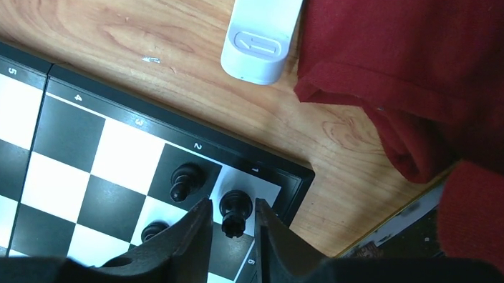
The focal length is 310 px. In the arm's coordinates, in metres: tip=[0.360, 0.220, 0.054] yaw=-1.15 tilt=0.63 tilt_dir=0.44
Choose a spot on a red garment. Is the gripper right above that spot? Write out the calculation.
Red garment: pixel (439, 58)
Spot straight below the gripper: (233, 203)
Gap right in the picture ≈ 0.074 m
Gap up in the picture ≈ 0.065 m
Picture right, in the arm's axes = (cos(yaw), sin(yaw)) = (cos(-1.15), sin(-1.15)) = (0.408, -0.913)
Picture up, in the arm's axes = (-sin(yaw), cos(yaw)) = (0.913, 0.408)
Move = gap right * picture right + gap up * picture up = 0.074 * (0.408, -0.913) + 0.065 * (0.913, 0.408) = (0.090, -0.041) m
New position = tip + move = (0.360, 0.220) + (0.090, -0.041) = (0.450, 0.179) m
Distance to move = sqrt(0.090^2 + (-0.041)^2) = 0.099 m
Lined up (within 0.02 m)? 0.099 >= 0.02, so no
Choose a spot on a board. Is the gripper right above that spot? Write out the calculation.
Board: pixel (66, 151)
Spot straight below the gripper: (233, 203)
Gap right in the picture ≈ -0.087 m
Gap up in the picture ≈ 0.023 m
Picture right, in the arm's axes = (cos(yaw), sin(yaw)) = (cos(-1.15), sin(-1.15)) = (0.408, -0.913)
Picture up, in the arm's axes = (-sin(yaw), cos(yaw)) = (0.913, 0.408)
Move = gap right * picture right + gap up * picture up = -0.087 * (0.408, -0.913) + 0.023 * (0.913, 0.408) = (-0.014, 0.089) m
New position = tip + move = (0.360, 0.220) + (-0.014, 0.089) = (0.346, 0.309) m
Distance to move = sqrt((-0.014)^2 + 0.089^2) = 0.090 m
Lined up (within 0.02 m)? 0.090 >= 0.02, so no
